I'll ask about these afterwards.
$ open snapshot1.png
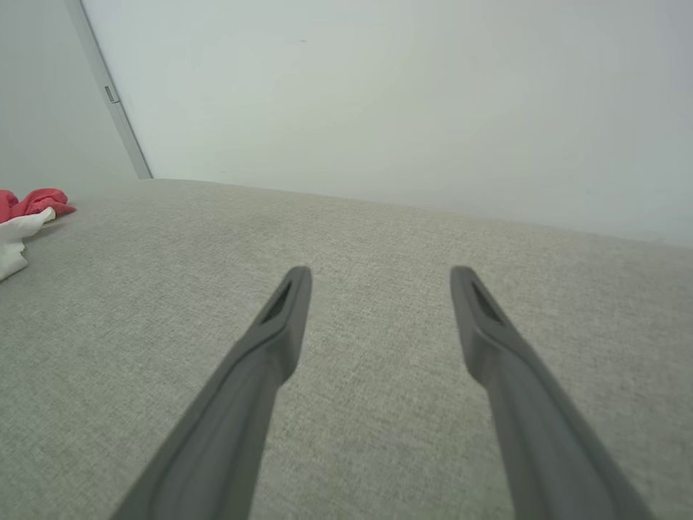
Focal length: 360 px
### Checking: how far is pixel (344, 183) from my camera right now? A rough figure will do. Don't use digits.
sixty-one centimetres

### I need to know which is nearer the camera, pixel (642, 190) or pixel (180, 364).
pixel (180, 364)

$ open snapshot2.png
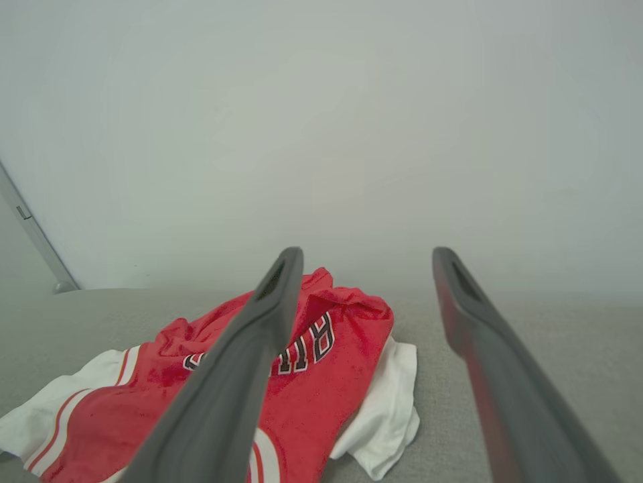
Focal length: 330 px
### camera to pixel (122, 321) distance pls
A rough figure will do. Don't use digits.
forty-nine centimetres

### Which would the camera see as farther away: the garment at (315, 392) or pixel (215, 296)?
pixel (215, 296)

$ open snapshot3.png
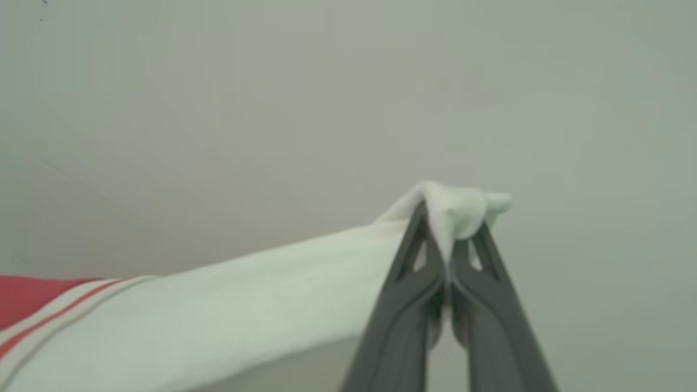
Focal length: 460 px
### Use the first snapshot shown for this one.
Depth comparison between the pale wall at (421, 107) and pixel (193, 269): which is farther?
the pale wall at (421, 107)

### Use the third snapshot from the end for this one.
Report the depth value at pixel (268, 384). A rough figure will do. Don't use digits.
eight centimetres

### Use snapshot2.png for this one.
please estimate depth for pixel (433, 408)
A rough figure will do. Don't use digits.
twenty-six centimetres

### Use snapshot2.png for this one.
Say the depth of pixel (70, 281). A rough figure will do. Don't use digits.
ninety-eight centimetres

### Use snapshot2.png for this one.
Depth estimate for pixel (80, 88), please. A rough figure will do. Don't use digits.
sixty-five centimetres

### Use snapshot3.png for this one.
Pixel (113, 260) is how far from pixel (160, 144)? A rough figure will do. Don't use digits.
twelve centimetres

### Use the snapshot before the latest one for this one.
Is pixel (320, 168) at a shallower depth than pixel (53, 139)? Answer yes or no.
yes

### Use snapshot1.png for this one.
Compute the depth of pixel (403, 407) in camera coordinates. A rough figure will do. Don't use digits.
fifteen centimetres

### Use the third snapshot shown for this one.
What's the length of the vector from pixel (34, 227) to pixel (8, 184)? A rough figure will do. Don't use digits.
four centimetres

